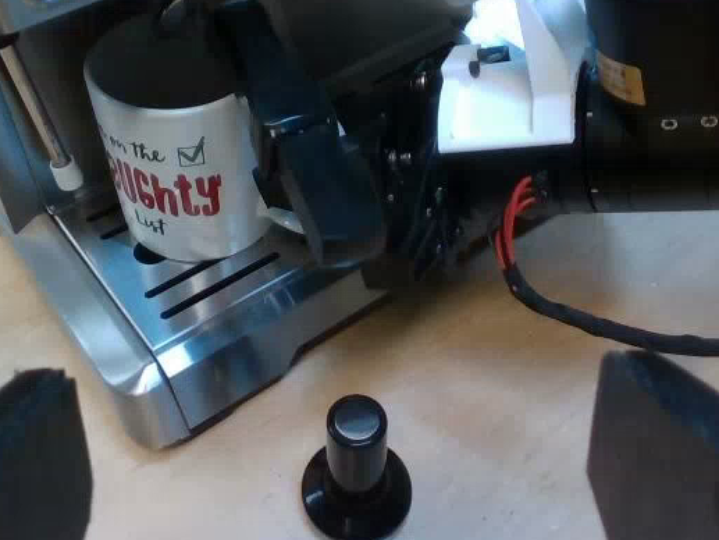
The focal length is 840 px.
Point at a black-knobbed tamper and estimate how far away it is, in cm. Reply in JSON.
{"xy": [356, 471], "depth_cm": 34.3}
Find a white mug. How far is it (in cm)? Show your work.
Location: (157, 152)
Edge pixels: (146, 14), (215, 257)
Apparent size = √((215 - 146)² + (257 - 14)²) = 253 px
Physical size ≈ 11.5 cm
Distance = focal length · physical size / apparent size = 840 · 11.5 / 253 = 38.2 cm
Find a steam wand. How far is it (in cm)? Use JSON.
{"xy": [46, 131], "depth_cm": 38.8}
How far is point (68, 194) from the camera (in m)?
0.430
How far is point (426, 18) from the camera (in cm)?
52.1
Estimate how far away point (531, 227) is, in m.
0.493
